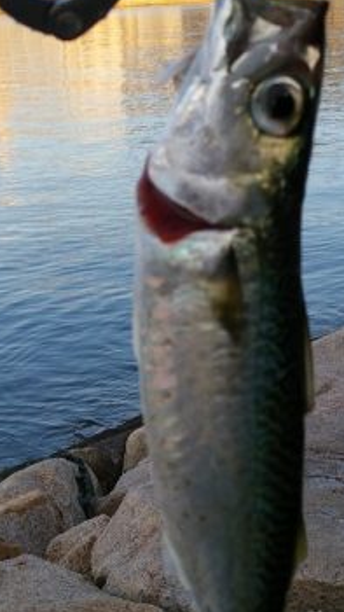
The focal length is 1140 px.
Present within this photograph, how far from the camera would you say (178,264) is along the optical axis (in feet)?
6.67

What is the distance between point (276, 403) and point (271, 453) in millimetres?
108

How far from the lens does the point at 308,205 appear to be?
28381mm

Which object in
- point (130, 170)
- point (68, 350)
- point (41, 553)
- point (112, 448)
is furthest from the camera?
point (130, 170)

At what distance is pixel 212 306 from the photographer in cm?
207

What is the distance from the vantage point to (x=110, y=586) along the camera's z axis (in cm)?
676

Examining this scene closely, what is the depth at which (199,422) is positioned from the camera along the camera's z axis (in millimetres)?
2176

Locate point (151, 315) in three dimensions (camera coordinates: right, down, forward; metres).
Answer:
(-0.04, 0.02, 2.08)

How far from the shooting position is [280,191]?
6.68ft

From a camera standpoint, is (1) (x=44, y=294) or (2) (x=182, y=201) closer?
(2) (x=182, y=201)

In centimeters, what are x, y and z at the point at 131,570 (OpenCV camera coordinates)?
(-24, 155, 666)

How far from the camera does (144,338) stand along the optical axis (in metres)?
2.08

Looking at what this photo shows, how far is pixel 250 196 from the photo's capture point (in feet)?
6.68

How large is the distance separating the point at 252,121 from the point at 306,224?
79.6 ft

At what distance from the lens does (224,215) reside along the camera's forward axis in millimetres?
2033

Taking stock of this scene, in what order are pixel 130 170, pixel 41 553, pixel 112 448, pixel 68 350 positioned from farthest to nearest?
pixel 130 170, pixel 68 350, pixel 112 448, pixel 41 553

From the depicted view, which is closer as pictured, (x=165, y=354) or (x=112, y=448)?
(x=165, y=354)

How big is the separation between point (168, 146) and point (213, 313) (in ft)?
1.02

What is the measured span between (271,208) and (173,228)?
0.18 m

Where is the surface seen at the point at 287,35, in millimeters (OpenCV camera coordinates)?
(198, -462, 1972)

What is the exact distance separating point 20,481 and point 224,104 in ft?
26.9

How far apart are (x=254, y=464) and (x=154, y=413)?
233 millimetres

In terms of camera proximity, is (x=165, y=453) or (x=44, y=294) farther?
(x=44, y=294)
